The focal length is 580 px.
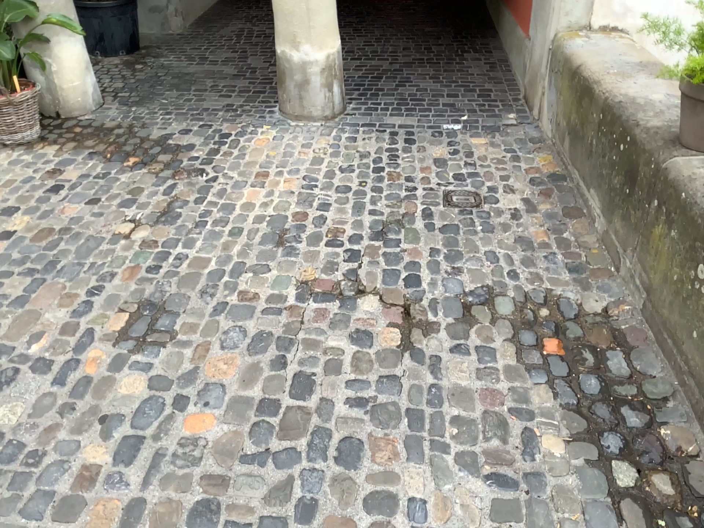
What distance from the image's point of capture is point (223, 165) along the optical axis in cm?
339

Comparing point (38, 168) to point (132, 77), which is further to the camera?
point (132, 77)

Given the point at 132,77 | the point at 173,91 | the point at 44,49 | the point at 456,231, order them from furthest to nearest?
1. the point at 132,77
2. the point at 173,91
3. the point at 44,49
4. the point at 456,231

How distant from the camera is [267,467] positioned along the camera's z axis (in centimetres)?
172

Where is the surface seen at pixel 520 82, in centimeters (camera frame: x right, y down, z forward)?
(122, -128, 408)

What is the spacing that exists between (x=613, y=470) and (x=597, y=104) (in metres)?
1.67

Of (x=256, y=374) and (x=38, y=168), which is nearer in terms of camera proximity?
(x=256, y=374)

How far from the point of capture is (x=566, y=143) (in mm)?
3059

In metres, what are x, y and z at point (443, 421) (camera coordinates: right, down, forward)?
(0.31, 0.50, 1.86)

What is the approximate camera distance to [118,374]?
204cm

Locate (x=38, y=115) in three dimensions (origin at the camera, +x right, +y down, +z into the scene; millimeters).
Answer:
(-1949, -944, 3693)

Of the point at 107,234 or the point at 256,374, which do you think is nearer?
the point at 256,374

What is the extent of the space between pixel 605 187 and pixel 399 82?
90.2 inches

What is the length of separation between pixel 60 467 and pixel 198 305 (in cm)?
80

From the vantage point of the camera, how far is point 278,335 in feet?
7.22

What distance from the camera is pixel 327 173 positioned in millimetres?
3275

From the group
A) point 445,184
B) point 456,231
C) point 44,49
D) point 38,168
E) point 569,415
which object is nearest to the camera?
point 569,415

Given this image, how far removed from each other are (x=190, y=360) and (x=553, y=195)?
1.99 meters

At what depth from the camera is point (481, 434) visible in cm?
182

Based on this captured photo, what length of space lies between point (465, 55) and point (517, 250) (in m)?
2.82

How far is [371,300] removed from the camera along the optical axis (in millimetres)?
2379

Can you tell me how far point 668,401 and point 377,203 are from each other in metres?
1.61

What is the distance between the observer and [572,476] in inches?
66.5
